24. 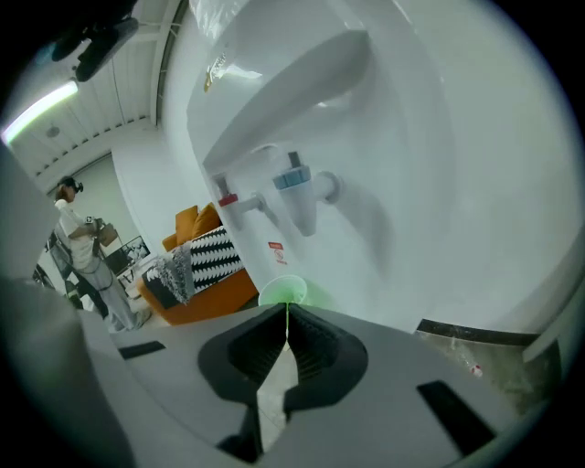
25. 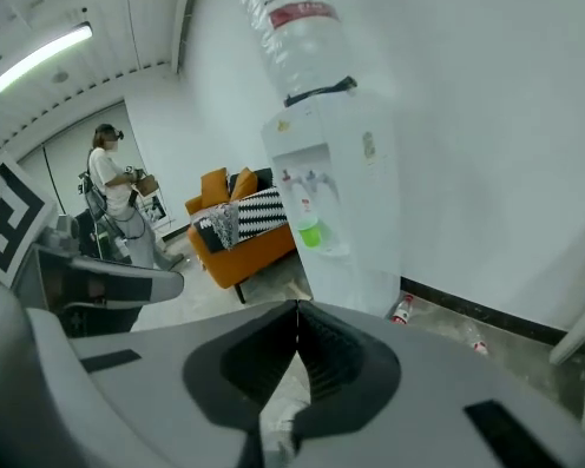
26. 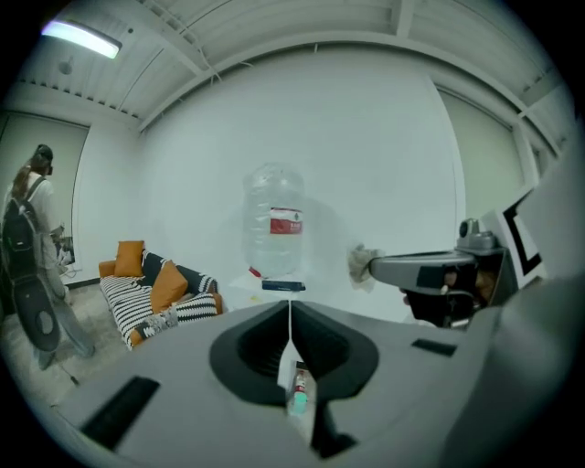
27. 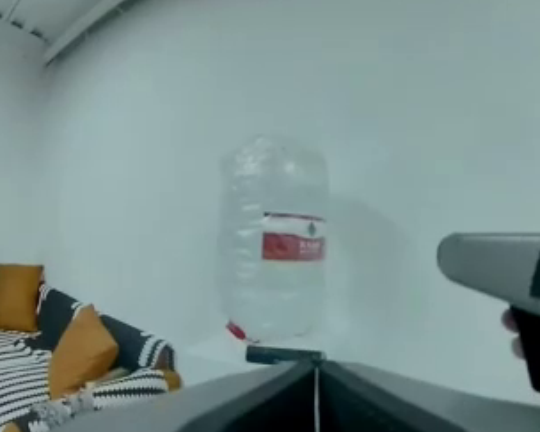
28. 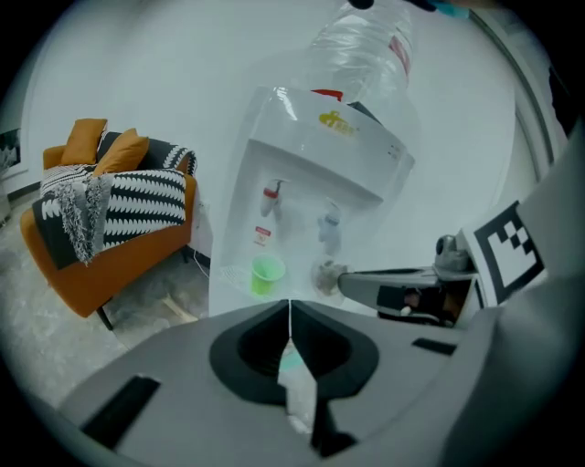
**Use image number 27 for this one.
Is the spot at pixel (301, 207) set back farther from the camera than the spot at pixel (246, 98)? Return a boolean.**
false

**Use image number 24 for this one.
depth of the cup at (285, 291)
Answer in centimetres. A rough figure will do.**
21

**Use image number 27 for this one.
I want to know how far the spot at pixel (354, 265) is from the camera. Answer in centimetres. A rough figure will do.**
73

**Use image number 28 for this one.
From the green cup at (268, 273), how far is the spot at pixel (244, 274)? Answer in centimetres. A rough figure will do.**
7

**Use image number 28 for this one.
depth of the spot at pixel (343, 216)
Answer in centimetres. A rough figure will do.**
26

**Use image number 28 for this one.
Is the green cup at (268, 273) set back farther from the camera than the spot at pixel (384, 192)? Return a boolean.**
true

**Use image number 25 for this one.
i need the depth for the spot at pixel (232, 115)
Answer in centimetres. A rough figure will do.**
131

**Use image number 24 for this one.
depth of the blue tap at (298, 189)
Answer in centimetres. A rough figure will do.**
8

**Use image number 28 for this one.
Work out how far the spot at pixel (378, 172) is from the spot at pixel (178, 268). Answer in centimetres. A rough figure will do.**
103

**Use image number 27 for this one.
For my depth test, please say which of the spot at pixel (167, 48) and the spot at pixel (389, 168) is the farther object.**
spot at pixel (167, 48)

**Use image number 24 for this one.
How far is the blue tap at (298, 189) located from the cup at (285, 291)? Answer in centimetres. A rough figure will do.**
18

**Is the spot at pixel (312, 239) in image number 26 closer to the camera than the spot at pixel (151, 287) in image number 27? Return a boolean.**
true

